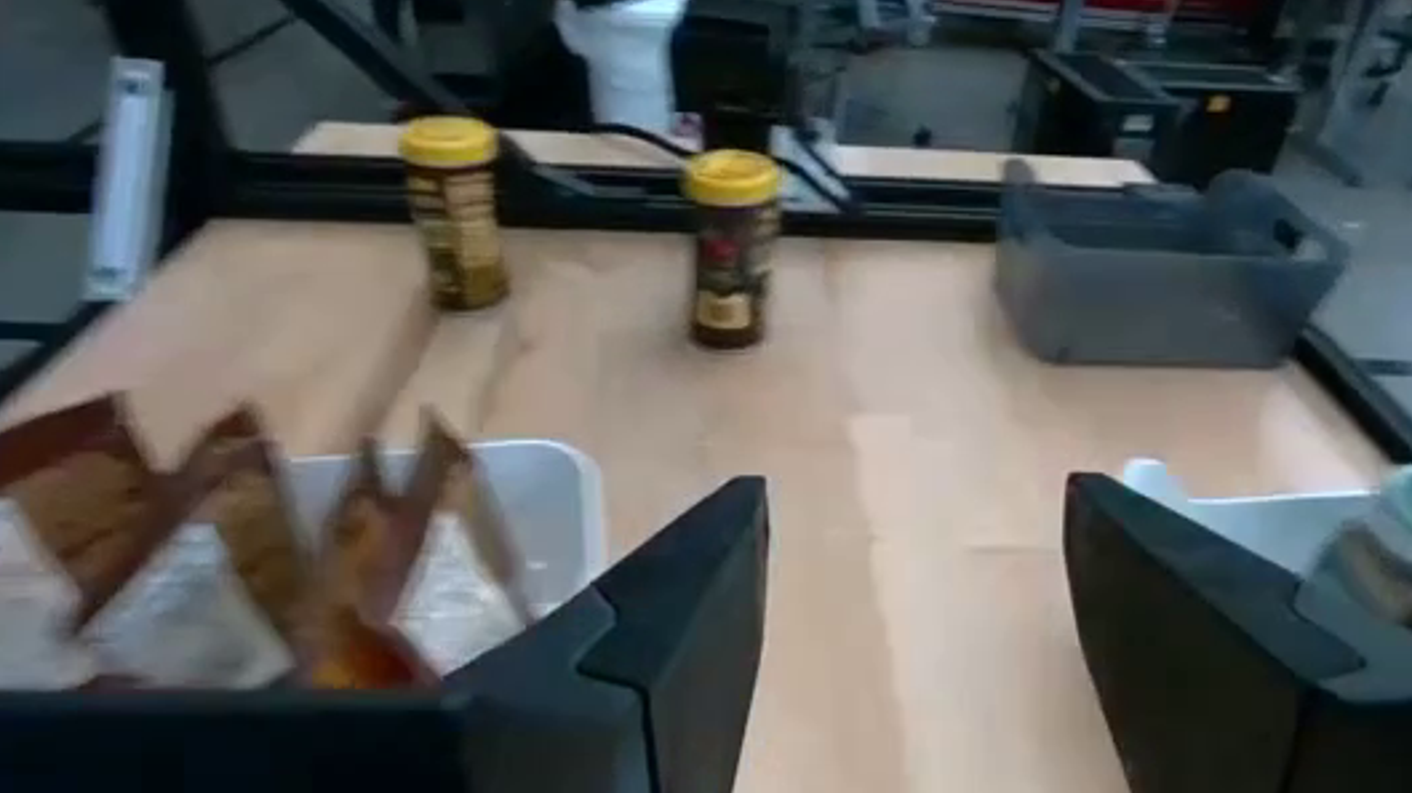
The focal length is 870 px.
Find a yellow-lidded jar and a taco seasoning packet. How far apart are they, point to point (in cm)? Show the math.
Yellow-lidded jar: pixel (447, 145), depth ≈ 46.3 cm
Taco seasoning packet: pixel (62, 476), depth ≈ 24.2 cm
Offset in the image plane ≈ 14.9 cm
Depth offset = 46.3 − 24.2 = 22.1 cm
Straight-line distance = √(offset in the image plane² + depth offset²) = √(14.9² + 22.1²) = 26.7 cm
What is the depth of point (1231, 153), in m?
2.419
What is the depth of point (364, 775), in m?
0.036
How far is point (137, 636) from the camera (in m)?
0.212
